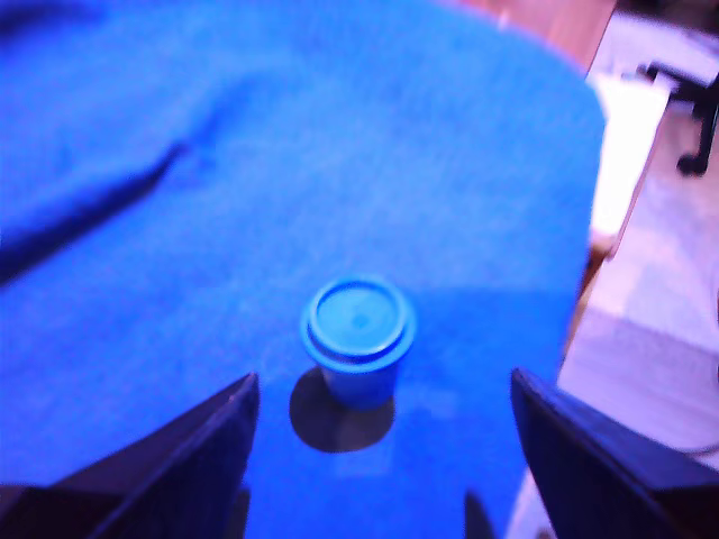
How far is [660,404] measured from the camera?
1032mm

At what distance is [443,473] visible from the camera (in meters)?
0.163

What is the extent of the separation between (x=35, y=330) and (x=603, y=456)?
19.0 centimetres

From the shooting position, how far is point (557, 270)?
0.721 ft

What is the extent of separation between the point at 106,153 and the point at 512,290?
0.205m

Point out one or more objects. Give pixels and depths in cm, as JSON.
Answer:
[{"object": "wrinkled blue-clothed table", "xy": [170, 225], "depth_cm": 22.9}, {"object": "small blue plastic capsule", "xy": [358, 336], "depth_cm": 15.1}]

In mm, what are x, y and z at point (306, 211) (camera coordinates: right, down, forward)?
(-27, -30, 242)

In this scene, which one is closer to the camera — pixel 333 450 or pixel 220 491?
pixel 220 491

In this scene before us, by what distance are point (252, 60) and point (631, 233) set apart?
1307mm

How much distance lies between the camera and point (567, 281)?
217 mm

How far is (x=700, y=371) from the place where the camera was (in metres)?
1.089

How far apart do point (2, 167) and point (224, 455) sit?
0.721 feet

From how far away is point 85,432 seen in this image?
0.539ft

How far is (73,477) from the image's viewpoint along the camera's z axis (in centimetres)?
8.1

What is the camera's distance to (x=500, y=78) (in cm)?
31.0

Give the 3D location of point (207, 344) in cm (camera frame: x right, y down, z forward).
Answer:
(-5.8, 2.6, 19.0)

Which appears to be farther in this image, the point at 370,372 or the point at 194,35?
the point at 194,35

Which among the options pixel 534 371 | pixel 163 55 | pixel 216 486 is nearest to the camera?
pixel 216 486
